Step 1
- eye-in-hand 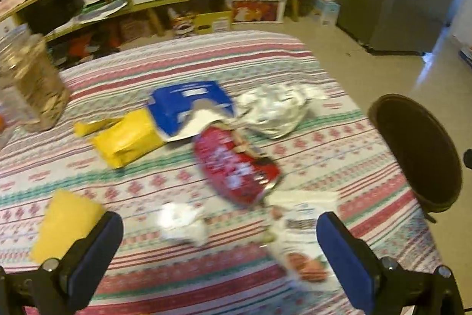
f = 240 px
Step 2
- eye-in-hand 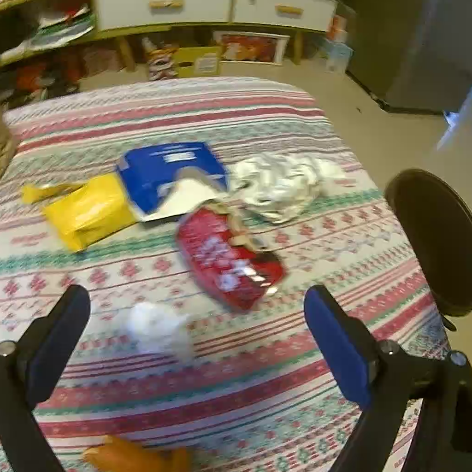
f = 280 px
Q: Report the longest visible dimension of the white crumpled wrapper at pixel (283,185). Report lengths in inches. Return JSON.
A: {"answer_in": 3.7}
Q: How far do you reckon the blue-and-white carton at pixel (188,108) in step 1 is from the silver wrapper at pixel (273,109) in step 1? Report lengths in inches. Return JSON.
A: {"answer_in": 3.7}
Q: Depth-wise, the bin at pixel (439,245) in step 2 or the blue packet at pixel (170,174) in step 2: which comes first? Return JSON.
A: {"answer": "blue packet"}
